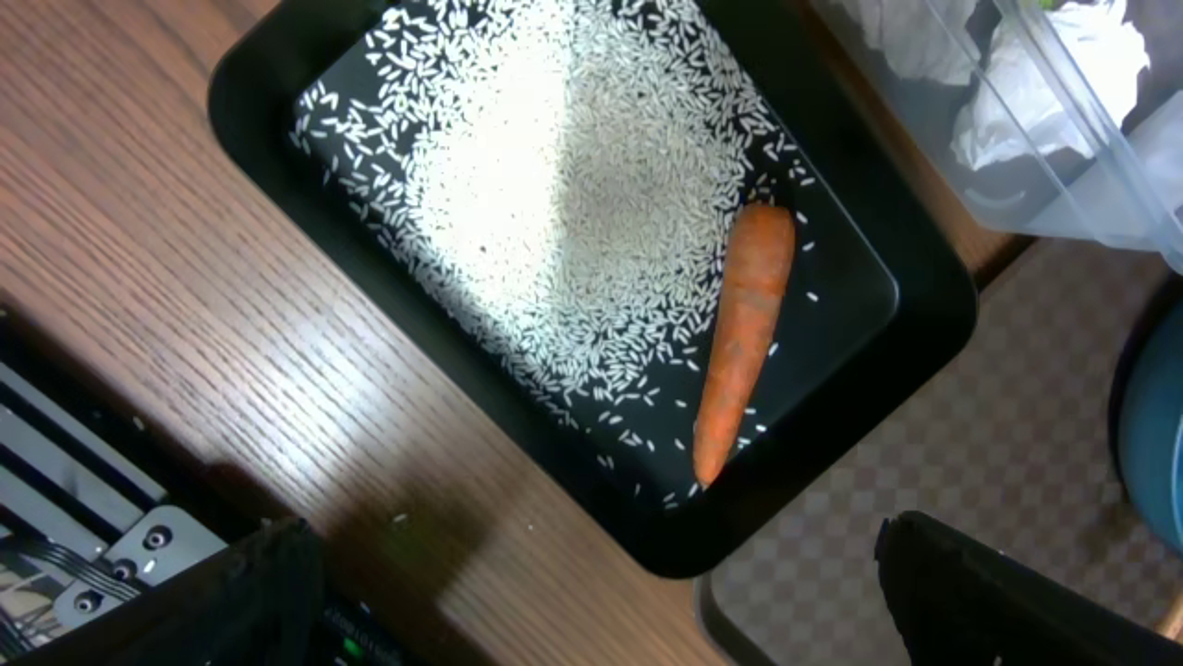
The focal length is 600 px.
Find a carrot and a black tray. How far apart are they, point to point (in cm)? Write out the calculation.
Carrot: at (742, 343), depth ≈ 26.0 cm
Black tray: at (869, 278), depth ≈ 28.7 cm
Difference across the image ≈ 7.4 cm
Depth difference = 28.7 − 26.0 = 2.7 cm
Distance = √(difference across the image² + depth difference²) = √(7.4² + 2.7²) = 7.9 cm
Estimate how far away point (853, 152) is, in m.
0.25
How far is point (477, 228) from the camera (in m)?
0.26
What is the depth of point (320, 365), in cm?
26.3
